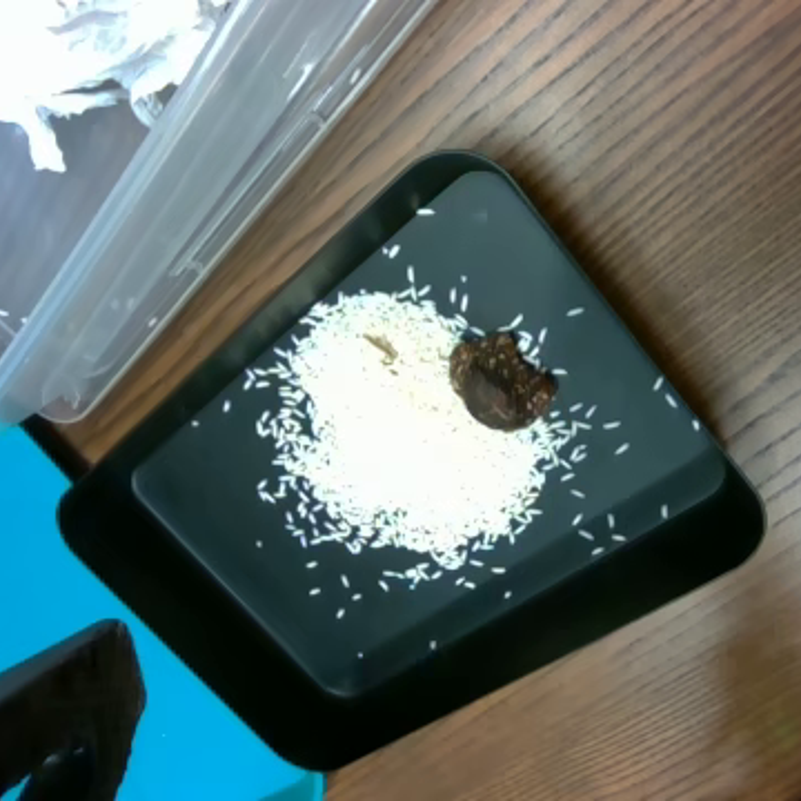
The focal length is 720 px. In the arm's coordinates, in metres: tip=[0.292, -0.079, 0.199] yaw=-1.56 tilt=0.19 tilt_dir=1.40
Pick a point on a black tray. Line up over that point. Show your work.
Black tray: pixel (337, 679)
Where the gripper would land: (581, 289)
Offset right in the image ~ -0.116 m
Offset up in the image ~ -0.220 m
Image right, in the arm's axes = (cos(yaw), sin(yaw)) = (cos(-1.56), sin(-1.56)) = (0.011, -1.000)
Image up, in the arm's axes = (-sin(yaw), cos(yaw)) = (1.000, 0.011)
Move = offset right * image right + offset up * image up = -0.116 * (0.011, -1.000) + (-0.220) * (1.000, 0.011) = (-0.221, 0.114) m
New position = tip + move = (0.292, -0.079) + (-0.221, 0.114) = (0.071, 0.035) m
Length of the move = sqrt((-0.221)**2 + 0.114**2) = 0.249 m
Already lined up (within 0.02 m)? 0.249 >= 0.02, so no
